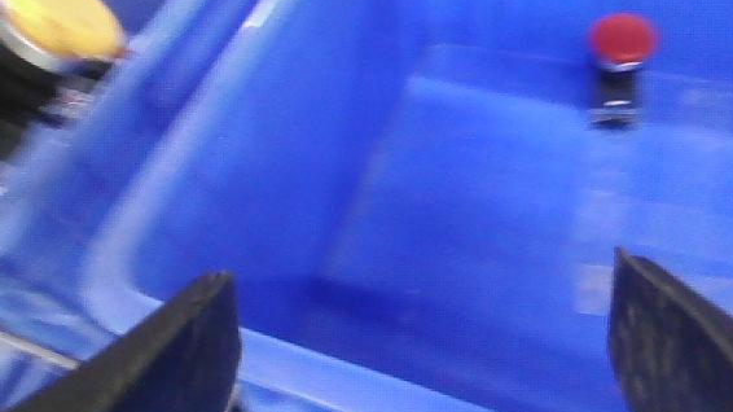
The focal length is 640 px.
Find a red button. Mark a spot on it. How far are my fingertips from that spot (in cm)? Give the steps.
Where the fingertips would meet: pixel (426, 311), depth ≈ 11.7 cm
Red button: pixel (623, 38), depth ≈ 38.8 cm
Forward = object depth - fingertip depth = 38.8 - 11.7 = 27.1 cm
Right of the fingertips ≈ 12.6 cm
Down from the fingertips ≈ -9.1 cm
Straight-line distance = sqrt(forward^2 + right^2 + down^2) = sqrt(27.1^2 + 12.6^2 + (-9.1)^2) = 31.2 cm
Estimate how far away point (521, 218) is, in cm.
41.4
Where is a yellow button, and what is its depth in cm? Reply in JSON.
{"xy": [47, 5], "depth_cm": 19.8}
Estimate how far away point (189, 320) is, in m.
0.094
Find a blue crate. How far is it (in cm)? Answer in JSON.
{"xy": [412, 200], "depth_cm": 43.1}
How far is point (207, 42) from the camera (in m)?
0.341
